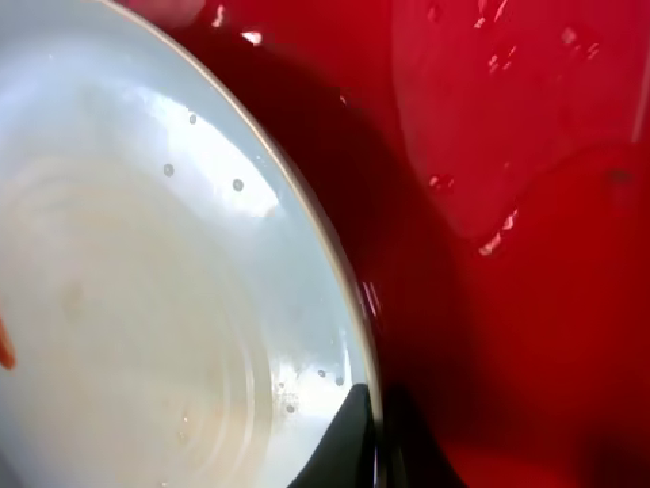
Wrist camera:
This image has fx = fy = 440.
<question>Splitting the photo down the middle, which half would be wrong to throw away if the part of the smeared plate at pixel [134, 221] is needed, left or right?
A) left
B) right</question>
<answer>A)</answer>
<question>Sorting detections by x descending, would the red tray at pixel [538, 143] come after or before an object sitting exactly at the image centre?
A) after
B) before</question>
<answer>B)</answer>
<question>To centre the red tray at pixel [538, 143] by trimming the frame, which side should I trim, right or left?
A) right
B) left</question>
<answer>B)</answer>
